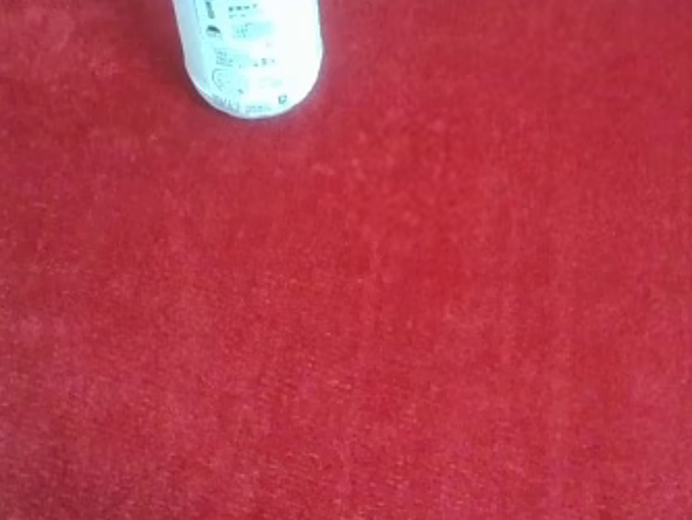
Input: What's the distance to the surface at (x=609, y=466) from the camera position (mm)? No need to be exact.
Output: 393mm
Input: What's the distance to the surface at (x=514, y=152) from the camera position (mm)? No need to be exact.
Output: 456mm
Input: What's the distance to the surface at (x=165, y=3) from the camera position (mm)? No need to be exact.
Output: 498mm
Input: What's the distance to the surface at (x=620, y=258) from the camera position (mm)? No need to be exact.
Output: 431mm
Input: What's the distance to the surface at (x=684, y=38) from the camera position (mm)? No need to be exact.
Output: 481mm
